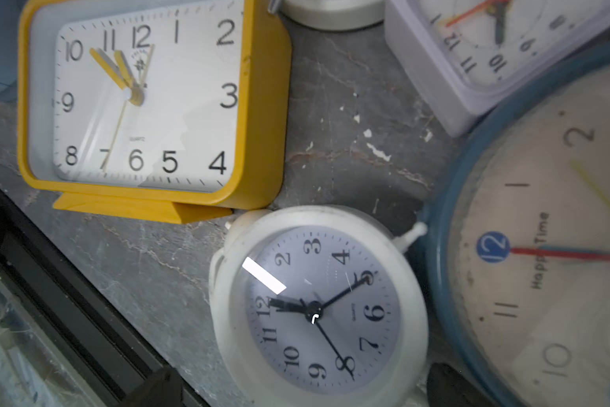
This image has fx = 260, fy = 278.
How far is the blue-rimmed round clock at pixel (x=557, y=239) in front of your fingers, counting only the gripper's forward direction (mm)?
14 millimetres
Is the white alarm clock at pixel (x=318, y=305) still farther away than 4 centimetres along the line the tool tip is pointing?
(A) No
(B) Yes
(A)
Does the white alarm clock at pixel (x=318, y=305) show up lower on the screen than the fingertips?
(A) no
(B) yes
(A)
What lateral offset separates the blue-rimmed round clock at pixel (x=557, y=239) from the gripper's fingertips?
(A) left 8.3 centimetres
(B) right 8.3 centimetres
(B)
